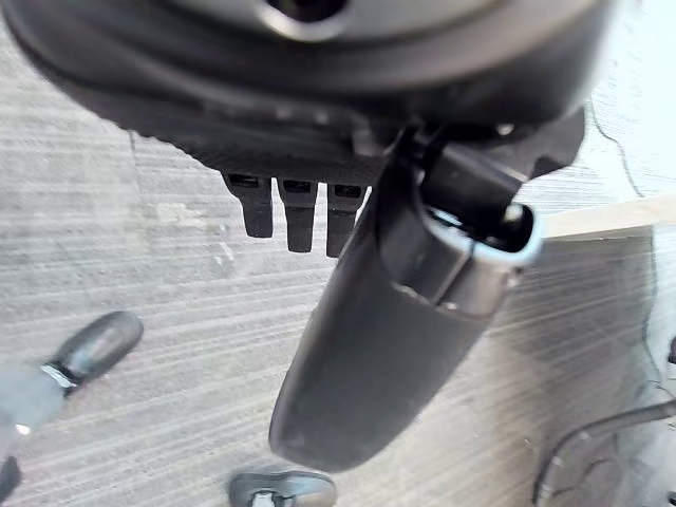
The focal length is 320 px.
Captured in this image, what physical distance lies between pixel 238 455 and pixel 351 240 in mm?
682

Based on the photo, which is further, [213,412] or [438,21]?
[213,412]

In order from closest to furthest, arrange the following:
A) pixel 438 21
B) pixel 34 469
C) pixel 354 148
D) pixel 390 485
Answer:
pixel 438 21 < pixel 354 148 < pixel 34 469 < pixel 390 485

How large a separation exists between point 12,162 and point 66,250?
0.505 feet

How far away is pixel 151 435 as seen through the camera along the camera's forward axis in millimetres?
546

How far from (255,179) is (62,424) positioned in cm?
64.1

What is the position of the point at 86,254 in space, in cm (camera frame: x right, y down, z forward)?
(-43.4, -1.9, 52.0)

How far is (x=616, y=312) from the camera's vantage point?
1.268 metres

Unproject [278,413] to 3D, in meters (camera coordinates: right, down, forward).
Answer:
(-0.021, 0.042, 0.091)

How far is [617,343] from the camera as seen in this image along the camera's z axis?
125.6 centimetres

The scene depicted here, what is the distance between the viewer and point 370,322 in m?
0.065

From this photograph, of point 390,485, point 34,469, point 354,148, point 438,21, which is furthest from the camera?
point 390,485

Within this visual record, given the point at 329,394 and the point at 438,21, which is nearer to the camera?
the point at 438,21

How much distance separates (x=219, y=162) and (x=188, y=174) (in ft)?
1.960

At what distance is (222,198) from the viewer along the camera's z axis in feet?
2.023

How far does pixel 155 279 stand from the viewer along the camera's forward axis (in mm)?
560

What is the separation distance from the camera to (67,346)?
1.624 ft

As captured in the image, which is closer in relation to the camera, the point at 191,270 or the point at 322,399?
the point at 322,399

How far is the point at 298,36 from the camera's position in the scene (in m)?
0.042

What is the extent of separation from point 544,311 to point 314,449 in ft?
3.833

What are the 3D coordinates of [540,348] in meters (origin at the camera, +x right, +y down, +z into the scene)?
(0.605, 0.265, 1.035)

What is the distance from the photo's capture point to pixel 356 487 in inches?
28.20

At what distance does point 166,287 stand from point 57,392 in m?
0.210
